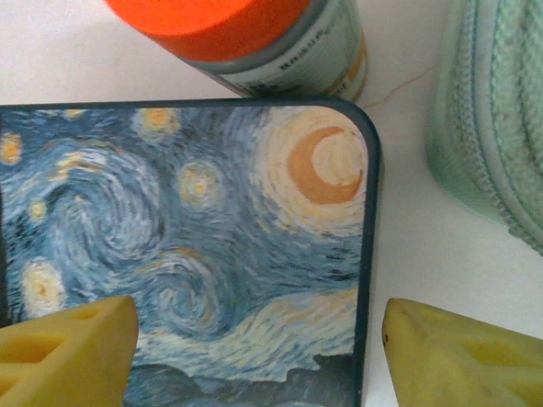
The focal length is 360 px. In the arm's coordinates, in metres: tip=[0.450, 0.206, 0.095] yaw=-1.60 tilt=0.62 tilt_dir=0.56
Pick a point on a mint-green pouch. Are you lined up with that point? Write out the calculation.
Mint-green pouch: at (505, 104)
Spot straight below the gripper: (268, 309)
Offset right in the image ≈ 0.053 m
Offset up in the image ≈ 0.048 m
Image right, in the arm's axes = (cos(yaw), sin(yaw)) = (cos(-1.60), sin(-1.60)) = (-0.029, -1.000)
Image up, in the arm's axes = (-sin(yaw), cos(yaw)) = (1.000, -0.029)
Move = offset right × image right + offset up × image up = 0.053 × (-0.029, -1.000) + 0.048 × (1.000, -0.029) = (0.046, -0.054) m
Target = tip + move = (0.450, 0.206) + (0.046, -0.054) = (0.496, 0.152) m
Length of the move = √(0.046² + (-0.054)²) = 0.071 m
Lined up (within 0.02 m)? 0.071 ≥ 0.02, so no
